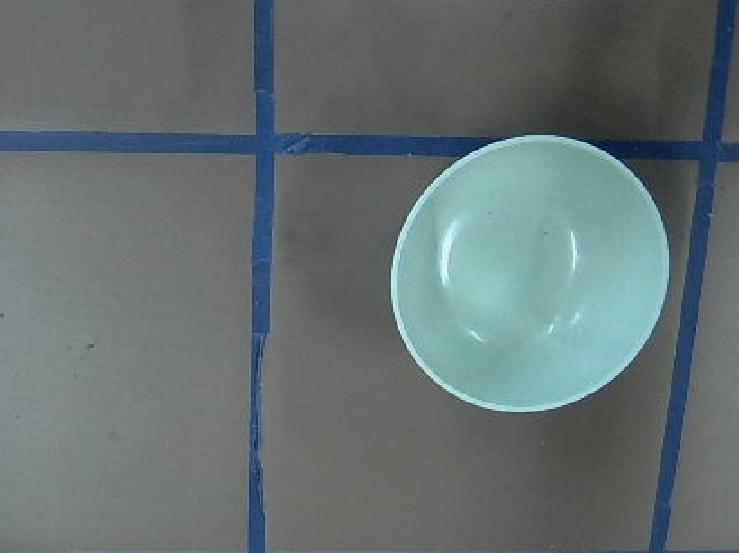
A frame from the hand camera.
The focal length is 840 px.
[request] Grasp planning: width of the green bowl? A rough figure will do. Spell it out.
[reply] thirteen centimetres
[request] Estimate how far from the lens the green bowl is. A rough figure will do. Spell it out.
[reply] forty-five centimetres
